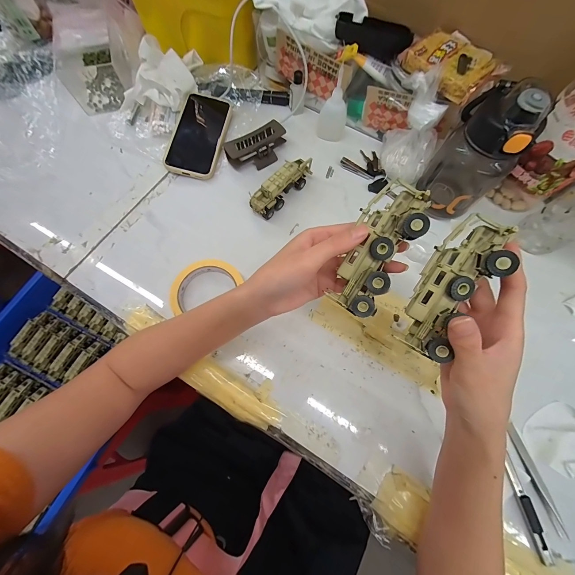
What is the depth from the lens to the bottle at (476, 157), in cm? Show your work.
Edge pixels: (534, 83), (430, 215)
Actual size parallel to the image plane ≈ 21.9 cm
Apparent size = √((534 - 430)² + (215 - 83)²) = 168 px
Focal length ≈ 260 px
Depth = focal length · actual size / apparent size = 260 · 21.9 / 168 = 33.9 cm
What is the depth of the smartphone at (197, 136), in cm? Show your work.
Edge pixels: (208, 96), (184, 175)
Actual size parallel to the image plane ≈ 14.0 cm
Apparent size = √((208 - 184)² + (175 - 96)²) = 83 px
Depth = focal length · actual size / apparent size = 260 · 14.0 / 83 = 43.9 cm
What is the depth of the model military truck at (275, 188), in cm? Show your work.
Edge pixels: (254, 212), (311, 158)
Actual size parallel to the image plane ≈ 12.0 cm
Apparent size = √((311 - 254)² + (212 - 158)²) = 79 px
Depth = focal length · actual size / apparent size = 260 · 12.0 / 79 = 39.5 cm
